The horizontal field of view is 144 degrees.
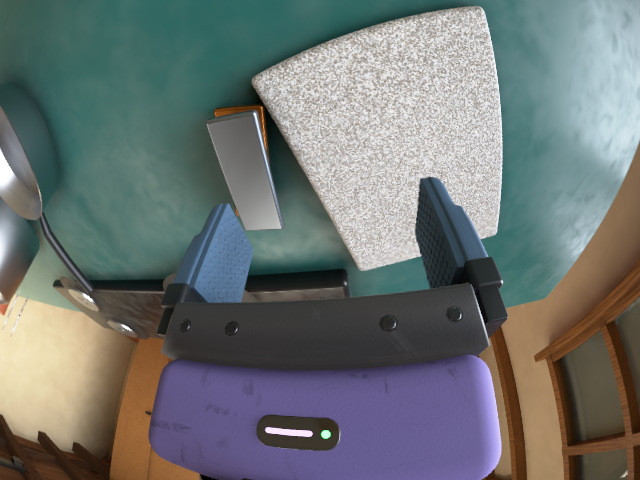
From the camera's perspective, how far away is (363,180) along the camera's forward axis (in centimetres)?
26.0

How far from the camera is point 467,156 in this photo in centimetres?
22.7

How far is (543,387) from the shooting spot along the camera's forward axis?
1.239m

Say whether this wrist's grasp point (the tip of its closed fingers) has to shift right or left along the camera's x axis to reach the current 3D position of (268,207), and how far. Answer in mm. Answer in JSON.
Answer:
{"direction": "left", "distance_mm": 58}

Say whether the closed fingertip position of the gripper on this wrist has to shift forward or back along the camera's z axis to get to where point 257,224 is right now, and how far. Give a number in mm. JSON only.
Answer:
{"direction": "forward", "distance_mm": 151}

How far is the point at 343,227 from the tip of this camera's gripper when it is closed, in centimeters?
18.3

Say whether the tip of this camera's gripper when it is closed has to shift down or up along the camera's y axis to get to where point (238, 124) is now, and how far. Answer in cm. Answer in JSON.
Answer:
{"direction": "up", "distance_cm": 8.7}

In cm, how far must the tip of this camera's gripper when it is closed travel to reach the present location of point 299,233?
21.2

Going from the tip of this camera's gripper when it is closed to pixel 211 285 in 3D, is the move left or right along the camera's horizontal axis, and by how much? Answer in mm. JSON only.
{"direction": "left", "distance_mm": 49}

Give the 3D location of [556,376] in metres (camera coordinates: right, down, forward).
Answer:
(1.634, 0.943, 1.022)

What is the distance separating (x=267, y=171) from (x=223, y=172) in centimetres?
4.5

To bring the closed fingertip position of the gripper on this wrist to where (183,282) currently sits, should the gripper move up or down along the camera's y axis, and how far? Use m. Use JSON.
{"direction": "down", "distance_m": 0.029}

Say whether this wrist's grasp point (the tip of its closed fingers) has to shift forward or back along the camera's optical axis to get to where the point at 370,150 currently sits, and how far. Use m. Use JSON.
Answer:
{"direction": "forward", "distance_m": 0.103}

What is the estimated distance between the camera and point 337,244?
1.160 ft

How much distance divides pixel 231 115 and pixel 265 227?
0.133 m

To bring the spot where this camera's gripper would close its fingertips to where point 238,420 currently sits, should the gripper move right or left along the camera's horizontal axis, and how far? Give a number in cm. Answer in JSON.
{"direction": "left", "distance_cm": 2.3}

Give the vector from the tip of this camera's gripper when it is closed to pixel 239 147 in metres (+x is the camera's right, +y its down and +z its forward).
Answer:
(-0.076, -0.072, 0.080)

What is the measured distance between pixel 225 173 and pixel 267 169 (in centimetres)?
4.3

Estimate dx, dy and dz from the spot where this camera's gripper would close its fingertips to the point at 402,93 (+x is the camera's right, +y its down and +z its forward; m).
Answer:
(0.069, -0.116, 0.058)

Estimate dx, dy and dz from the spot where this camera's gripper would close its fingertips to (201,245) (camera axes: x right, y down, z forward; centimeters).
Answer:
(-5.6, 1.4, -2.7)
